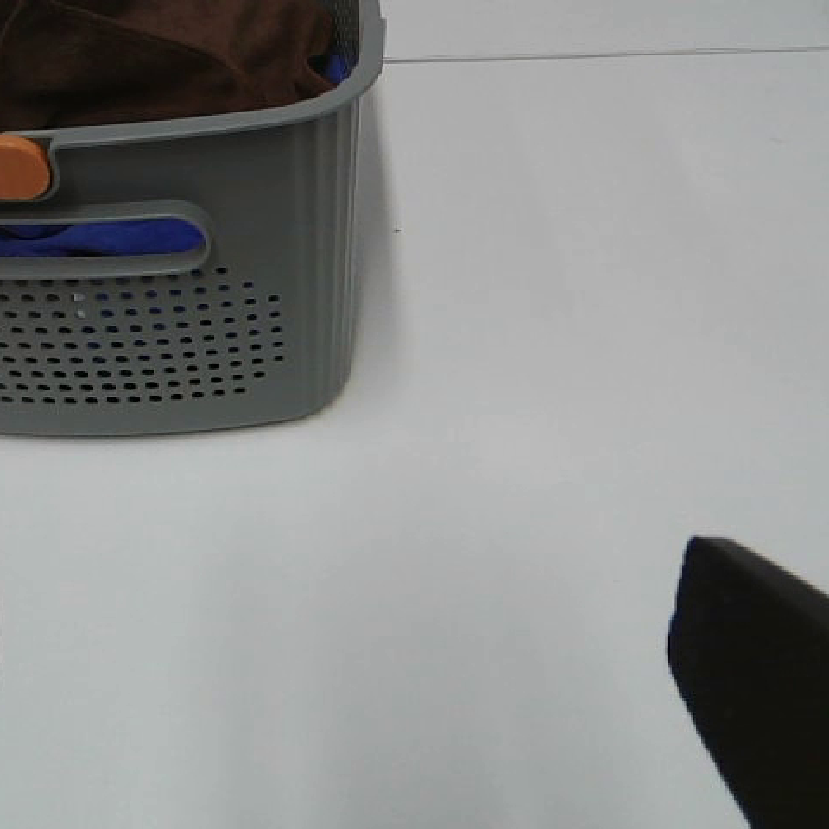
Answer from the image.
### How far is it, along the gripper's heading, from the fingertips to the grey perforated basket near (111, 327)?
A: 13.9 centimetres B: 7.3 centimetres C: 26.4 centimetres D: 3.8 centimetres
C

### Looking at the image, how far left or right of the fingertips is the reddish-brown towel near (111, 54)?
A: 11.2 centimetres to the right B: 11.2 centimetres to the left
B

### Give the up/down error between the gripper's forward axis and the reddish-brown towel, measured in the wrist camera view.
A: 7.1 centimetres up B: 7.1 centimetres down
A

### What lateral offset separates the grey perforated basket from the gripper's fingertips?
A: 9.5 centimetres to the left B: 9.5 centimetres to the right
A

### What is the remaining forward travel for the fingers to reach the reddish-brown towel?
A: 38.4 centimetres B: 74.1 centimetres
A

